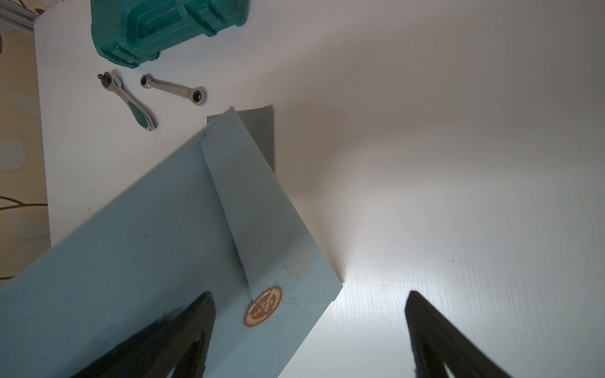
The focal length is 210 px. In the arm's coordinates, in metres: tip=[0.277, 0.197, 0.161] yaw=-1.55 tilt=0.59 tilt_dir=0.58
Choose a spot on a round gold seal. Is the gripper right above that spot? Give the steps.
Round gold seal: pixel (261, 309)
Spot straight below the gripper: (354, 238)
Error right in the image ≈ -0.045 m
Error up in the image ≈ -0.024 m
Image right, in the arm's axes = (cos(yaw), sin(yaw)) = (cos(-1.55), sin(-1.55)) = (0.021, -1.000)
Image up, in the arm's axes = (-sin(yaw), cos(yaw)) = (1.000, 0.021)
Move = error right × image right + error up × image up = -0.045 × (0.021, -1.000) + (-0.024) × (1.000, 0.021) = (-0.025, 0.044) m
New position = tip + move = (0.277, 0.197) + (-0.025, 0.044) = (0.252, 0.241) m
Length of the move = √((-0.025)² + 0.044²) = 0.051 m
Lined up (within 0.02 m)? 0.051 ≥ 0.02, so no
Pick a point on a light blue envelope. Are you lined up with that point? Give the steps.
Light blue envelope: pixel (215, 186)
Spot straight below the gripper: (354, 238)
Error right in the image ≈ -0.038 m
Error up in the image ≈ 0.050 m
Image right, in the arm's axes = (cos(yaw), sin(yaw)) = (cos(-1.55), sin(-1.55)) = (0.021, -1.000)
Image up, in the arm's axes = (-sin(yaw), cos(yaw)) = (1.000, 0.021)
Move = error right × image right + error up × image up = -0.038 × (0.021, -1.000) + 0.050 × (1.000, 0.021) = (0.049, 0.039) m
New position = tip + move = (0.277, 0.197) + (0.049, 0.039) = (0.326, 0.236) m
Length of the move = √(0.049² + 0.039²) = 0.063 m
Lined up (within 0.02 m)? 0.063 ≥ 0.02, so no
